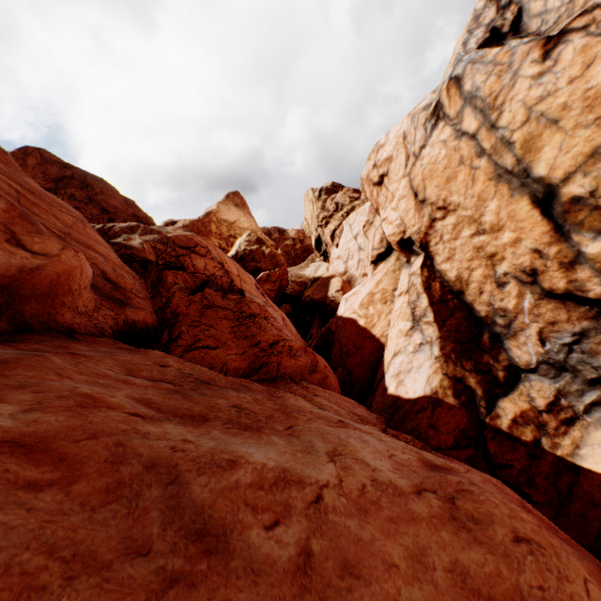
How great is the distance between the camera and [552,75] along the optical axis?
10.0 meters

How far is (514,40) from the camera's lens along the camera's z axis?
11039 mm

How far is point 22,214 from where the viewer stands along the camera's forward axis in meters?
9.31

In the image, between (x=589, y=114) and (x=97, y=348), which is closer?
(x=97, y=348)

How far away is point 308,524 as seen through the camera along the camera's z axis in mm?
3850

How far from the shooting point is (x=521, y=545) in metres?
5.07

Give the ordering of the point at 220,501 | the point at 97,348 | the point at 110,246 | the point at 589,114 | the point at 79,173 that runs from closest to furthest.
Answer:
the point at 220,501 < the point at 97,348 < the point at 589,114 < the point at 110,246 < the point at 79,173

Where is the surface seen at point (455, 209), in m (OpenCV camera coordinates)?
(7.33, -4.27, 14.16)

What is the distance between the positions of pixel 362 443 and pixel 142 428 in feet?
14.4

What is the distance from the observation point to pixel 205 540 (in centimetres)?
328

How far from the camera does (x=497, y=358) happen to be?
13820 millimetres

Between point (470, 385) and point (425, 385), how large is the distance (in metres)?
1.91

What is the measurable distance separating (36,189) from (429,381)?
67.9ft

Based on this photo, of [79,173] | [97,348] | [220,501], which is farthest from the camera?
[79,173]

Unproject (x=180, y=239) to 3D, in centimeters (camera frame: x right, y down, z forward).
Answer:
(-814, -412, 2044)

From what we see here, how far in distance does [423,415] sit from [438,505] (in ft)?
25.3

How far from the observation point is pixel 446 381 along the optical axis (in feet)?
43.8

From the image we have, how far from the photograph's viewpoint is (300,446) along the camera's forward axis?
18.4 feet

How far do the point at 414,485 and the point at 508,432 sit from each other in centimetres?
901

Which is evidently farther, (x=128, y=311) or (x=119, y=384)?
(x=128, y=311)

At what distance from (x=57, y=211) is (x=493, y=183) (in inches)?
757

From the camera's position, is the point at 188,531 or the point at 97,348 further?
the point at 97,348

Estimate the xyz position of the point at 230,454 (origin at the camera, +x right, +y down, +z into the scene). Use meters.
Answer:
(-1.08, 2.38, 4.63)
